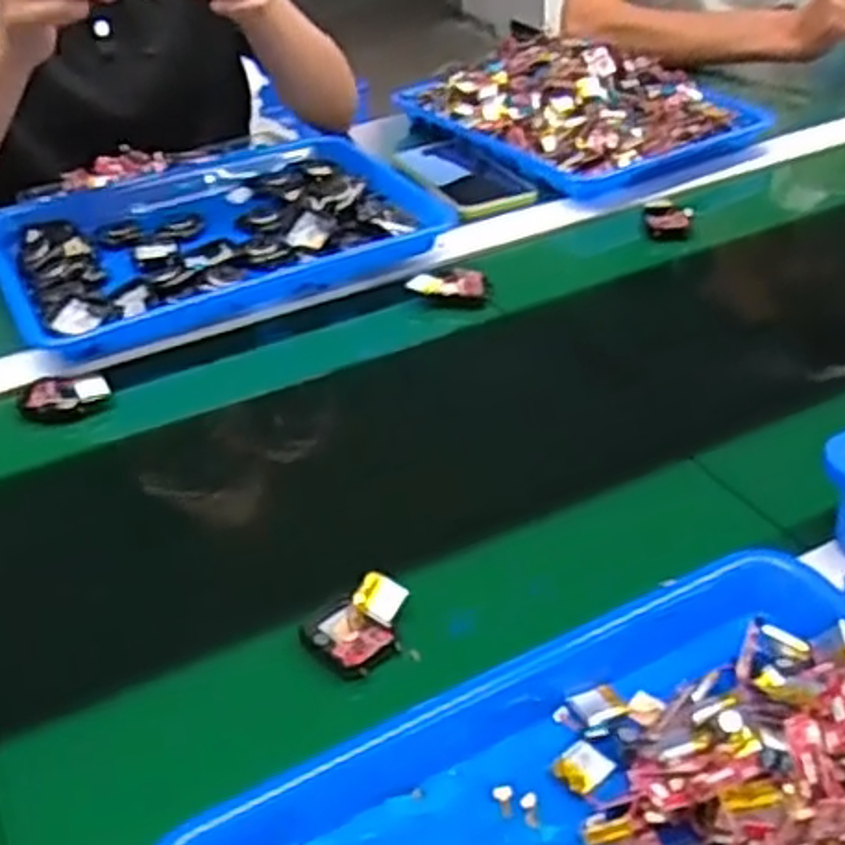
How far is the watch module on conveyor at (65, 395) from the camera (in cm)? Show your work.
Edges: (17, 402), (113, 394)
Real span: about 6.5 cm
Span in the image = sqrt((113 - 17)^2 + (402 - 394)^2) = 96 px
Focal length: about 1040 px
Distance from the camera = focal length * real span / span in the image = 1040 * 6.5 / 96 = 70.4 cm
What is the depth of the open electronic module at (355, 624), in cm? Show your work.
Edges: (322, 661), (408, 589)
Real span: about 5.5 cm
Span in the image = sqrt((408 - 322)^2 + (661 - 589)^2) = 112 px
Distance from the camera = focal length * real span / span in the image = 1040 * 5.5 / 112 = 51.1 cm
